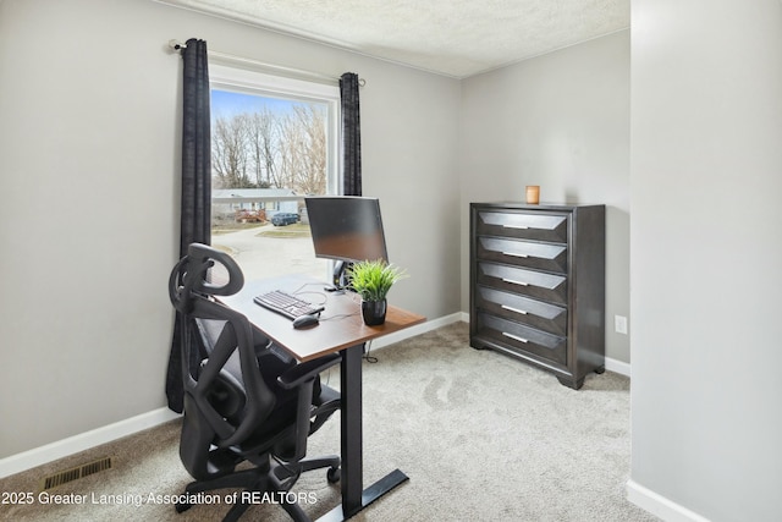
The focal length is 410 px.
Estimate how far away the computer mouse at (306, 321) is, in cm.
171.3
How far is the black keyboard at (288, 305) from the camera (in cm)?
196.7
